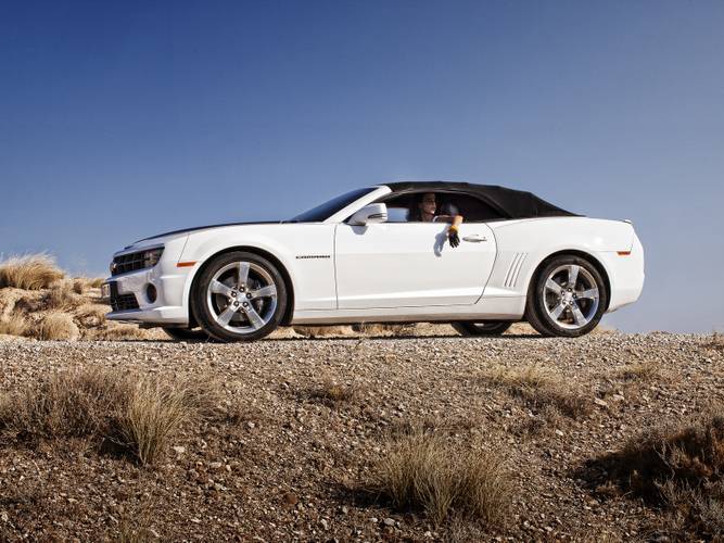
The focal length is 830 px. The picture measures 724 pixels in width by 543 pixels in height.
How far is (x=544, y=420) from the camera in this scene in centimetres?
738

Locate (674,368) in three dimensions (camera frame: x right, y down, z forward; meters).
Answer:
(3.40, 1.06, 9.04)

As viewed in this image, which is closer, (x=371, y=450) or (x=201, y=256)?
(x=371, y=450)

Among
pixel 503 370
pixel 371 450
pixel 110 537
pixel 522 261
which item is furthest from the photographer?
pixel 522 261

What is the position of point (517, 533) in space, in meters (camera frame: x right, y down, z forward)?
(1.11, 1.87, 5.96)

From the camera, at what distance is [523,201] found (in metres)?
9.95

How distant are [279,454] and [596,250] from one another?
5091 mm

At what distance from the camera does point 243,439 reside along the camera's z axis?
6.64 meters

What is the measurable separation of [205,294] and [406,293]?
6.88 feet

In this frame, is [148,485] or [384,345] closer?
[148,485]

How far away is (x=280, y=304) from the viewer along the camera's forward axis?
8558 mm

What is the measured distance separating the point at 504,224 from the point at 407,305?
62.5 inches

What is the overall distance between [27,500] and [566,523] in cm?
380

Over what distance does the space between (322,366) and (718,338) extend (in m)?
5.49

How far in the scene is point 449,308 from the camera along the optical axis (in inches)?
358

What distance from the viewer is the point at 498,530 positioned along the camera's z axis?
236 inches

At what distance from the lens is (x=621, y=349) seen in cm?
953

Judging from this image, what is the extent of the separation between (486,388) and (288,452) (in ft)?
7.11

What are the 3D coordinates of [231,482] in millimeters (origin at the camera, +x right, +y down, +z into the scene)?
(-958, 1553, 6153)

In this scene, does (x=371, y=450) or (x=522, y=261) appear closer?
(x=371, y=450)

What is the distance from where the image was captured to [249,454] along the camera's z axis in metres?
6.48

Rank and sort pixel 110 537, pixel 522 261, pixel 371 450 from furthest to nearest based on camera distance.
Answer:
pixel 522 261
pixel 371 450
pixel 110 537

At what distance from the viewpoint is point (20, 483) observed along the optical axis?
594cm
